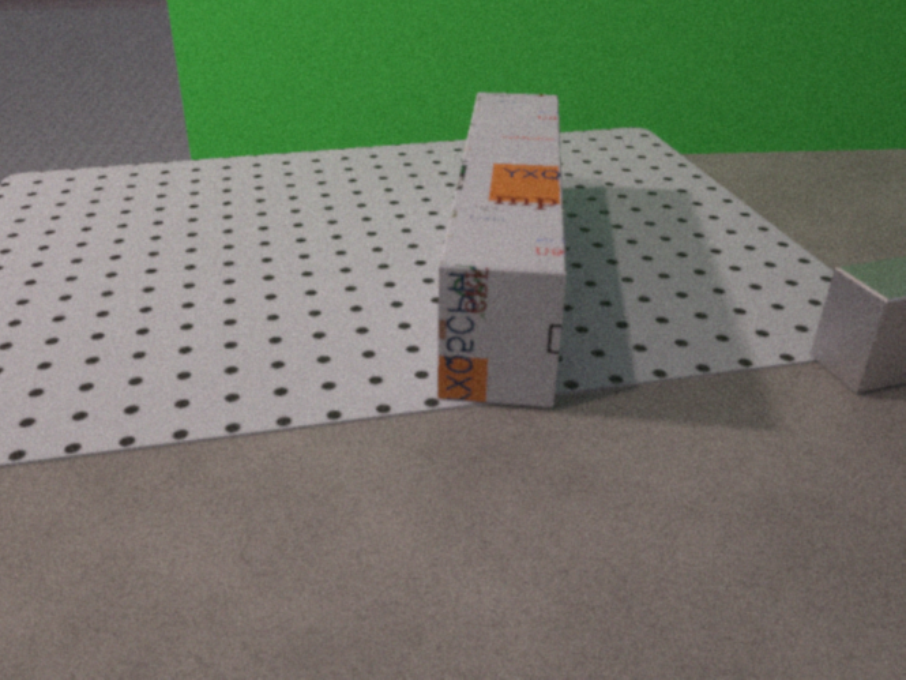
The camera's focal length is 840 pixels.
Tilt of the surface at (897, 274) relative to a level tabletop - 0 degrees
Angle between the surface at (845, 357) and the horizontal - 90 degrees
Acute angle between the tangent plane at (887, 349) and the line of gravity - 0 degrees
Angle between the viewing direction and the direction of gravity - 57 degrees
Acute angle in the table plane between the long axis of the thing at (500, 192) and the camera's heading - 5 degrees
